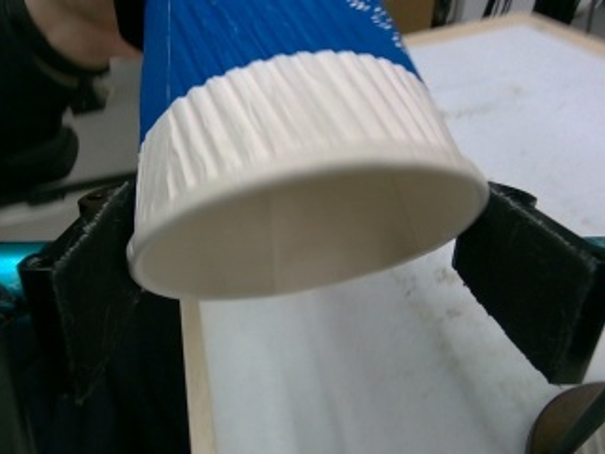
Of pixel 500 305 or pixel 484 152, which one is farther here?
pixel 484 152

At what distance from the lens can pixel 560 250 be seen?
2.99 inches

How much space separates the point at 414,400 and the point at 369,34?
21.1 centimetres

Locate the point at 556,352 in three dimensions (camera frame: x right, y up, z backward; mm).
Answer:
(46, -23, -78)

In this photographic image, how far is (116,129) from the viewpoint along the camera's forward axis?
1775 mm

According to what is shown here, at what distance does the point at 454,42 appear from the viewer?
60.1cm

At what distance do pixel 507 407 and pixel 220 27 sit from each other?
9.42 inches

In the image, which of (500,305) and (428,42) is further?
(428,42)

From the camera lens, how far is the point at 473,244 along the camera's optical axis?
0.328 feet

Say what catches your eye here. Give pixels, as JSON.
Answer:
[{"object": "cup", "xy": [293, 190]}]

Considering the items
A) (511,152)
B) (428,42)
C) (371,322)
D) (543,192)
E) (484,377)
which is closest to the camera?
(484,377)

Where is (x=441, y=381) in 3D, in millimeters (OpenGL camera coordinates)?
(79, -88, -242)

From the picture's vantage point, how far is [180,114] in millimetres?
70

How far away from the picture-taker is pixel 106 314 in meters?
0.078

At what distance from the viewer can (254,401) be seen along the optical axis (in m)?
0.239

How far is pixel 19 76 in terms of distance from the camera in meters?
0.248

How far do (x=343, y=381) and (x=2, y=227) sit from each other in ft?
5.376

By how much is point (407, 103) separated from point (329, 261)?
2.12 inches
